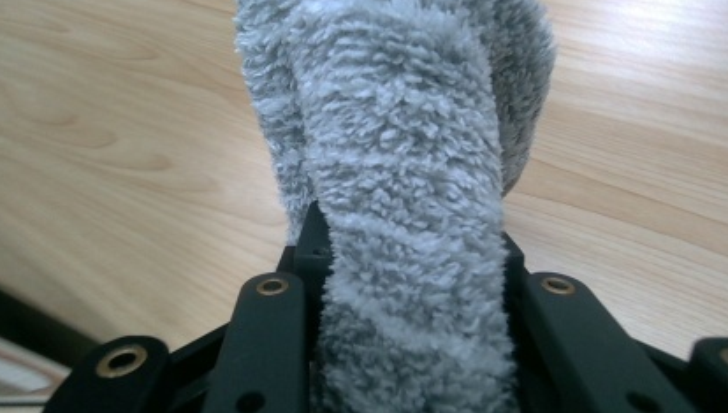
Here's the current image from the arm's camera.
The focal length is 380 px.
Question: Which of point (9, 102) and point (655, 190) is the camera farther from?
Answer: point (9, 102)

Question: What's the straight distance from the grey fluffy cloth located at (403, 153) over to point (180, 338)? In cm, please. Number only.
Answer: 15.2

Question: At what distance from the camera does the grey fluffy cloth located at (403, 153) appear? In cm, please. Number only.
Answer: 6.9

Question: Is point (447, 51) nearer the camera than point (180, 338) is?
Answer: yes

